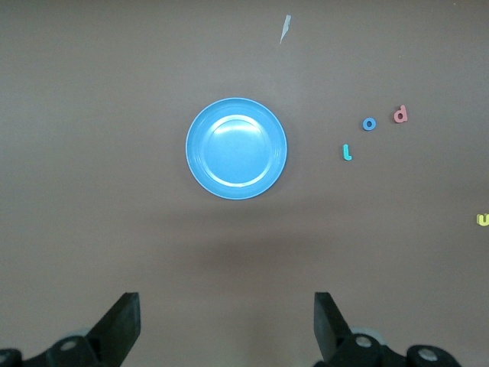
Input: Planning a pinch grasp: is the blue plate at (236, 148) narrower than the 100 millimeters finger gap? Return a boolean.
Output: False
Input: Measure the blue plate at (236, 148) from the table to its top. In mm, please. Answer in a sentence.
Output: I'd say 18 millimeters.
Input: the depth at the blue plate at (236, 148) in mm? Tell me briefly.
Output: Maybe 597 millimeters.
